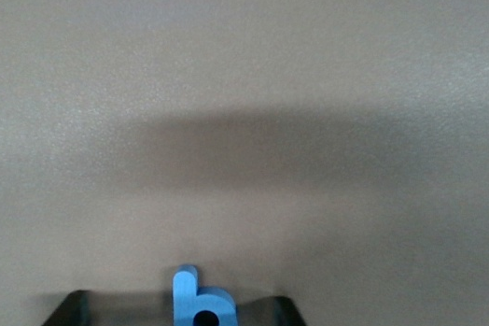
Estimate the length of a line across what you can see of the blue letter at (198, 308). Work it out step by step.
Real size ≈ 2.4 cm
Opposite edges: (174, 309), (236, 308)
Size in pixels = √((236 - 174)² + (309 - 308)²) = 62 px
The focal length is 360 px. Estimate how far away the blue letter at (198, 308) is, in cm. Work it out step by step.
Distance from the camera = focal length · real size / size in pixels = 360 · 2.4 / 62 = 13.9 cm
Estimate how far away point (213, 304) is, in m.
0.140
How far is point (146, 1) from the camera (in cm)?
13.4
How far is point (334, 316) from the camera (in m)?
0.145
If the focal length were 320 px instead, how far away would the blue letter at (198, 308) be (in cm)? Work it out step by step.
Distance from the camera = focal length · real size / size in pixels = 320 · 2.4 / 62 = 12.4 cm
